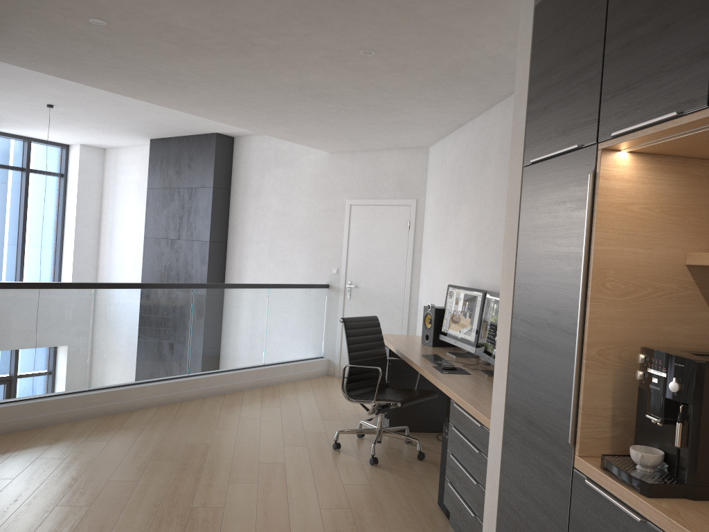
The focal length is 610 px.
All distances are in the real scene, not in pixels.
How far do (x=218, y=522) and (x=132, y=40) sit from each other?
288cm

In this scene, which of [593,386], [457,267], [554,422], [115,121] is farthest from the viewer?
[115,121]

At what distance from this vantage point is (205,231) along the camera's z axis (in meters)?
8.37

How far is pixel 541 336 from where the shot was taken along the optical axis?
7.78ft

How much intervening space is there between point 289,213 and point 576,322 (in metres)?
6.07

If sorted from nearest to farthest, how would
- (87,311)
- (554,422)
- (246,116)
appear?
(554,422) < (87,311) < (246,116)

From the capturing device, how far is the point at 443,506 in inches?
140

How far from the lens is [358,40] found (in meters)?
3.52

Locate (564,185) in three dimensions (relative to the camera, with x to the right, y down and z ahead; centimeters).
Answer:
(77, -29, 226)

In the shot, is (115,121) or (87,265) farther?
(87,265)

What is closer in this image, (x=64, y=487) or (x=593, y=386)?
(x=593, y=386)

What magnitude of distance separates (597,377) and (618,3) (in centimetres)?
122

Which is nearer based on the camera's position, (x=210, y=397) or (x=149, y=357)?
(x=149, y=357)

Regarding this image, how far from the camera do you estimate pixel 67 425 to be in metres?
4.76

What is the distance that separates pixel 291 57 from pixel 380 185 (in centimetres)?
324

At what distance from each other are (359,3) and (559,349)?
1.91 m

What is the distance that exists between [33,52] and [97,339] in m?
2.26

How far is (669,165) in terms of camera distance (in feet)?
6.78

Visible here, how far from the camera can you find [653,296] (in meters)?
2.07

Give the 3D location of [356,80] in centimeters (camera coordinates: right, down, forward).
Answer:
(2, -131, 431)

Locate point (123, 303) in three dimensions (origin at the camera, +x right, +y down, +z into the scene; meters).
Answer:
(-1.98, 0.32, 5.28)

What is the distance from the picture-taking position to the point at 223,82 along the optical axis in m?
4.61

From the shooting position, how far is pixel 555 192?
2.33m
